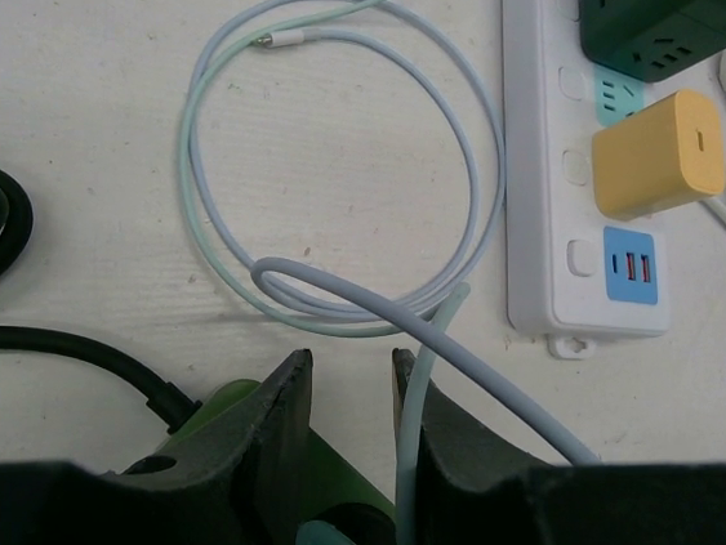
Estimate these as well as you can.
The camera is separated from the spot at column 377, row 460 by 7.6 inches.
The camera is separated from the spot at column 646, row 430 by 9.9 inches.
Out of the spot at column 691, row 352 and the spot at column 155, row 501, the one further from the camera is the spot at column 691, row 352.
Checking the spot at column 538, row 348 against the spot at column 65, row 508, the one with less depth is the spot at column 65, row 508.
